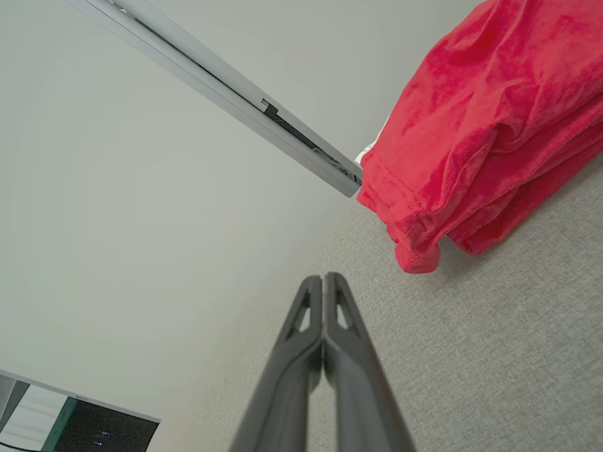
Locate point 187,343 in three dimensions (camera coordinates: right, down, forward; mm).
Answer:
(-316, 326, 965)

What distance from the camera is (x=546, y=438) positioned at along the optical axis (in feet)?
0.470

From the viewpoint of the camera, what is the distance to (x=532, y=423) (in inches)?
5.96

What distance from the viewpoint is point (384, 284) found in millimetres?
321

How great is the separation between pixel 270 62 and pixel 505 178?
0.585 meters

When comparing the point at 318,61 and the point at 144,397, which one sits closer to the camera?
the point at 318,61

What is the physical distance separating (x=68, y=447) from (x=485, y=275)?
1.922 m

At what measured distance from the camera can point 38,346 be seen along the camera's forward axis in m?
0.957

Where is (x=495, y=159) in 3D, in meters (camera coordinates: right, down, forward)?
(0.111, -0.038, 0.198)

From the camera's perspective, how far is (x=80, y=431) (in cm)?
154.9

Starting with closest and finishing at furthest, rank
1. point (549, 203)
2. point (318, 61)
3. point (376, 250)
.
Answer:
point (549, 203)
point (376, 250)
point (318, 61)

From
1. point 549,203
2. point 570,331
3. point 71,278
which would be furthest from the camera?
point 71,278

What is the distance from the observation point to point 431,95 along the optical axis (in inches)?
10.30

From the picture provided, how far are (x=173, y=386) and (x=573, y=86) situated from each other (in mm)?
1153

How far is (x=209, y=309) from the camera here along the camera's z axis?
91.7cm

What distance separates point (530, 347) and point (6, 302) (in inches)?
44.77

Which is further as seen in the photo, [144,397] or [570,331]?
[144,397]

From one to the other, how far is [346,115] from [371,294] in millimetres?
470

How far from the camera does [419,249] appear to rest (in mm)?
215

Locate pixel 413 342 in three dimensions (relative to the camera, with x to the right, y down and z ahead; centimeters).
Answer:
(8.2, 8.5, 24.6)

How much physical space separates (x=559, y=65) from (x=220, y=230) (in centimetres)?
72.4

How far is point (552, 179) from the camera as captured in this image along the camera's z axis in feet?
0.659
